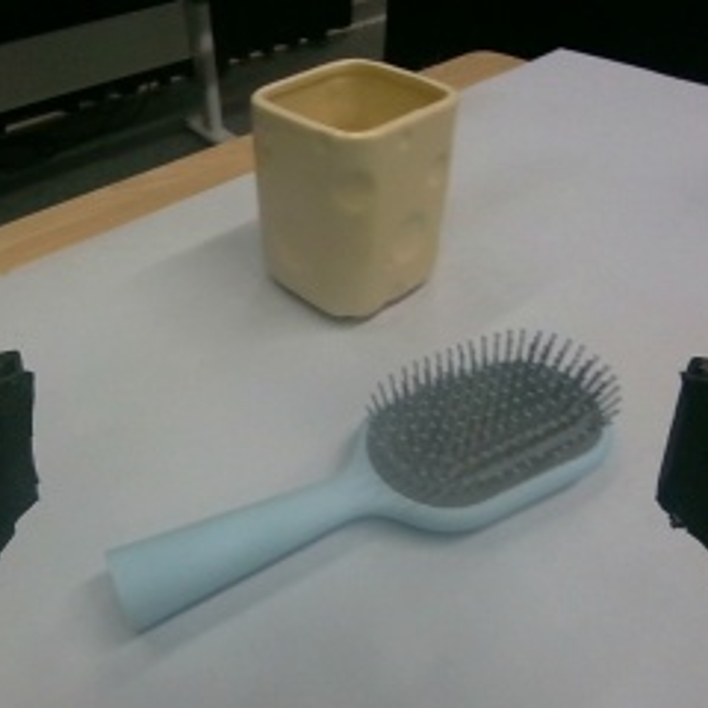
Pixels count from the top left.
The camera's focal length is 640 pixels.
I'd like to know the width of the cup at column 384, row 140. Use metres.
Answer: Approximately 0.099m.
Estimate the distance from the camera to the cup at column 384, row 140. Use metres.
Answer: The cup at column 384, row 140 sits about 0.285m away.
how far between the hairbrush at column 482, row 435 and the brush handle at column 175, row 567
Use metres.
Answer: ~0.131m
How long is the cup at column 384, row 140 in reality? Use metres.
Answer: close to 0.140m
